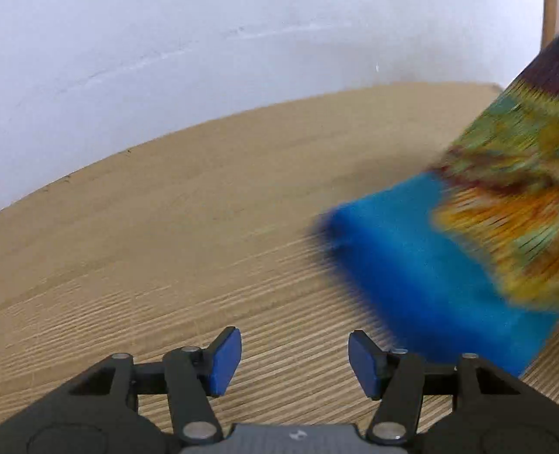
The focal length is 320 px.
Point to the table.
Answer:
(165,210)

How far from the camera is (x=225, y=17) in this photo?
0.478m

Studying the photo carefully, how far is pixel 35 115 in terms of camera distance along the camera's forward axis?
43.7 cm

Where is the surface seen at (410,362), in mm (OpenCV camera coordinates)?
(40, 41, 88)

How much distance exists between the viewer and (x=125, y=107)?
50.9cm

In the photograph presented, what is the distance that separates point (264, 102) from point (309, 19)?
188 mm

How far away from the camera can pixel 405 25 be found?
0.573 meters

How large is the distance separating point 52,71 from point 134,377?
0.576 m

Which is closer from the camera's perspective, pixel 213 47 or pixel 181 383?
pixel 181 383

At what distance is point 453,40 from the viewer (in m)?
0.618

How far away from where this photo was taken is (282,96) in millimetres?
603

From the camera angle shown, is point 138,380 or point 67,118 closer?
point 138,380

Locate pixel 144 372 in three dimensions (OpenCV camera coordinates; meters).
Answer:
(-0.041, 0.043, 0.084)

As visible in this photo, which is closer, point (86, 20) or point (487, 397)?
point (487, 397)

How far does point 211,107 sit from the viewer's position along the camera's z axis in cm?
56.9

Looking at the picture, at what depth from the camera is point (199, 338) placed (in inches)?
8.91

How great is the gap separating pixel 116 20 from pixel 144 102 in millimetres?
168

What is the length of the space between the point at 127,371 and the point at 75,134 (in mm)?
575
